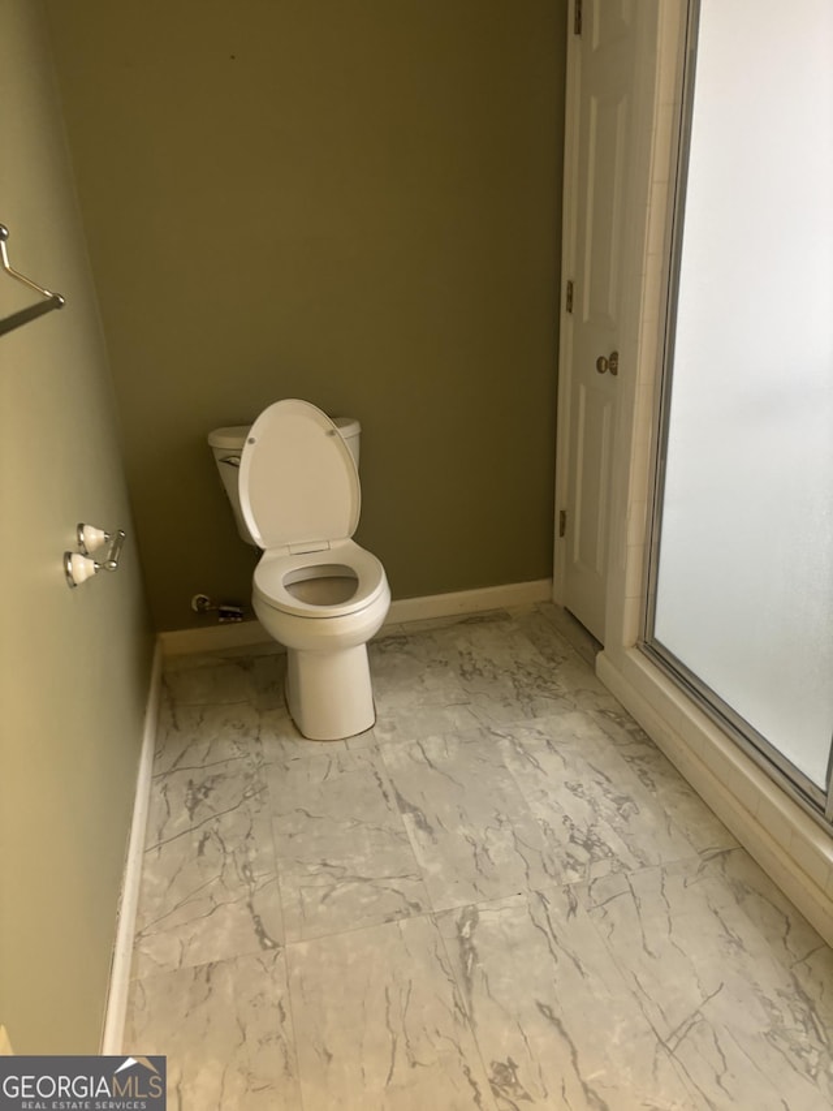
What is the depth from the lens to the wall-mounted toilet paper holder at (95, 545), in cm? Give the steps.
Edges: (80, 523), (80, 585)
True size across the view ≈ 12.4 cm
Apparent size = 585 - 523 = 62 px
Focal length ≈ 850 px
Depth = focal length · true size / apparent size = 850 · 12.4 / 62 = 170.0 cm
